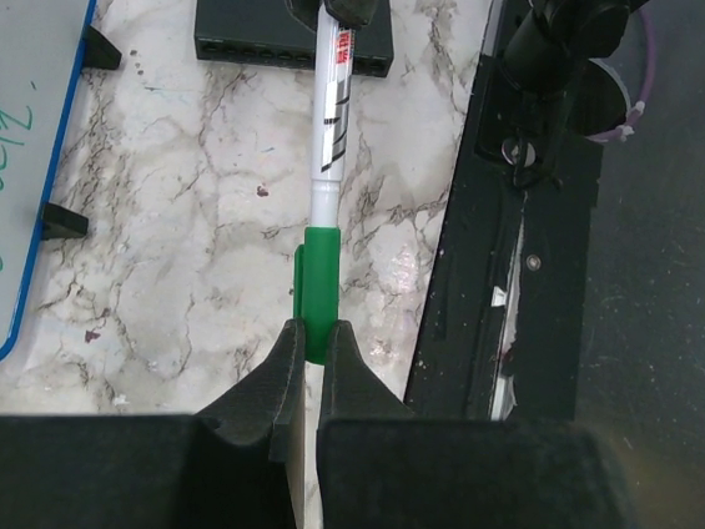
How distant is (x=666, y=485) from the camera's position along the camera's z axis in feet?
1.152

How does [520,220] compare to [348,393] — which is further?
[520,220]

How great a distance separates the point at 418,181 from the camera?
0.396 m

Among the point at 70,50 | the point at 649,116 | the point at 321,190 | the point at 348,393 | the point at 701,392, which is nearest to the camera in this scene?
the point at 348,393

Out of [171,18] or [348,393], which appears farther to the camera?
[171,18]

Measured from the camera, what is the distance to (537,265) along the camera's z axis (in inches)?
15.31

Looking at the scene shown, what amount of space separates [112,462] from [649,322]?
1.456 ft

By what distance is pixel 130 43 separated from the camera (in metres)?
0.385

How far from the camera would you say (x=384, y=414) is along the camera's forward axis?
0.262 feet

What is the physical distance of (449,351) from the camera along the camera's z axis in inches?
13.92

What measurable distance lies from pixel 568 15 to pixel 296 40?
20.0 centimetres

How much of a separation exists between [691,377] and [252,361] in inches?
13.38

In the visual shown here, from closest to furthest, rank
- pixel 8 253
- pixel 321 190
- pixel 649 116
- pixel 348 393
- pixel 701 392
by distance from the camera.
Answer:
pixel 348 393
pixel 321 190
pixel 8 253
pixel 701 392
pixel 649 116

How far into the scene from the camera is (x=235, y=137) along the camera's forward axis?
1.233 feet

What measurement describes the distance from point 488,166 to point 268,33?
0.681 feet

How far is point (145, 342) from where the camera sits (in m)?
0.314

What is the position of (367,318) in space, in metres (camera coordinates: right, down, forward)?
(0.011, 0.039, 0.349)

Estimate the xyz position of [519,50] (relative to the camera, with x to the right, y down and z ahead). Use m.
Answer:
(0.139, -0.178, 0.409)

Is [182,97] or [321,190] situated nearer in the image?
[321,190]

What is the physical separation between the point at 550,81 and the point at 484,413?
0.279m

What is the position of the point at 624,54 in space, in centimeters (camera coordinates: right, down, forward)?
(27.2, -21.0, 49.2)

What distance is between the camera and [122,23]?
15.34 inches

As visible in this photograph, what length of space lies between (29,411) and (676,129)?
0.580 metres
